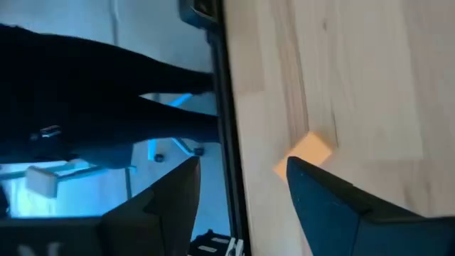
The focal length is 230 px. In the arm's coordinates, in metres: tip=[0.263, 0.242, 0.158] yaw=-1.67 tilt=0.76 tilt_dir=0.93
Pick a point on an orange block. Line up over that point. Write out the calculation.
Orange block: pixel (311, 149)
Going straight down, the gripper lands at: (339, 145)
Offset right in the picture ~ -0.024 m
Offset up in the picture ~ -0.004 m
Picture right, in the arm's axes = (cos(yaw), sin(yaw)) = (cos(-1.67), sin(-1.67)) = (-0.099, -0.995)
Picture up, in the arm's axes = (-sin(yaw), cos(yaw)) = (0.995, -0.099)
Move = offset right * picture right + offset up * picture up = -0.024 * (-0.099, -0.995) + (-0.004) * (0.995, -0.099) = (-0.002, 0.024) m
New position = tip + move = (0.263, 0.242) + (-0.002, 0.024) = (0.261, 0.266) m
Distance to move = sqrt((-0.002)**2 + 0.024**2) = 0.024 m
Lined up before the move (within 0.02 m)? 0.024 >= 0.02, so no
